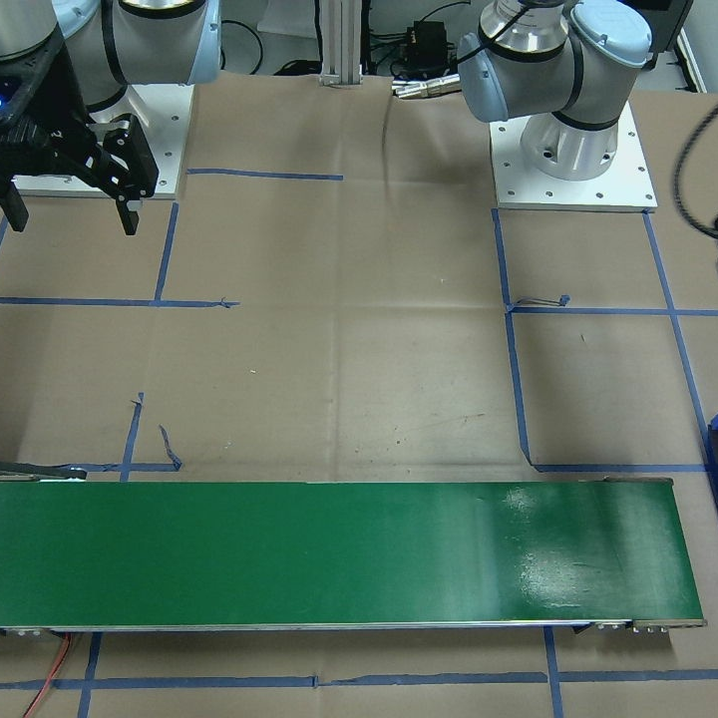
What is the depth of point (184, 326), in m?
0.947
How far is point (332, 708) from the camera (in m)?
0.722
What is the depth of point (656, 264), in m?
1.041
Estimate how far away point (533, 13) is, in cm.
84.3
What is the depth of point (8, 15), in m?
0.412
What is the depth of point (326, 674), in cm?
73.9
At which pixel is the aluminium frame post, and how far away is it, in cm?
(340, 20), 108.9 cm
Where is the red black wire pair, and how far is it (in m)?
(67, 639), 0.733 m
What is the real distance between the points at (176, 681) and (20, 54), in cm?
60.4
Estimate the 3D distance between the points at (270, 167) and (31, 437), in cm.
53.5
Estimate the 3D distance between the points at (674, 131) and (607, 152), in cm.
18.9
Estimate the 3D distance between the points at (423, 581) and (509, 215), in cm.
59.7
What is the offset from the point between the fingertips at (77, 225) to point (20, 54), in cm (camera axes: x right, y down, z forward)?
3.3, -7.7, -15.3
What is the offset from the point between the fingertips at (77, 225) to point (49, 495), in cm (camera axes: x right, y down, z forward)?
-10.1, 25.8, 15.8
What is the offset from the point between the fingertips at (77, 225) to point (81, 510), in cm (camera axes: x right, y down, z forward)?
-6.6, 27.3, 15.5
